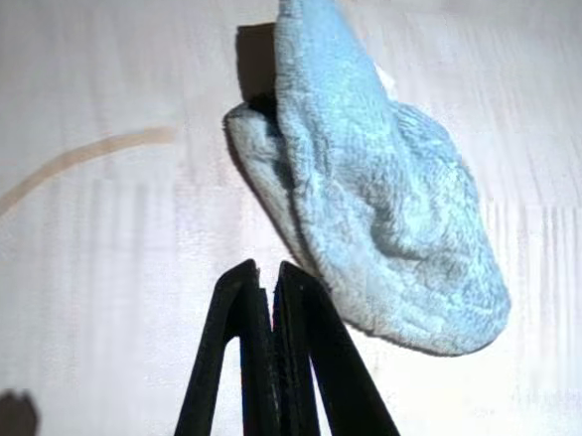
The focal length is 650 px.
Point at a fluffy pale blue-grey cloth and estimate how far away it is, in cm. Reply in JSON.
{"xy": [360, 178], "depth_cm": 32.9}
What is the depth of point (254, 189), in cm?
35.6
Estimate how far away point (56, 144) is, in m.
0.320
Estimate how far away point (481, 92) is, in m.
0.424
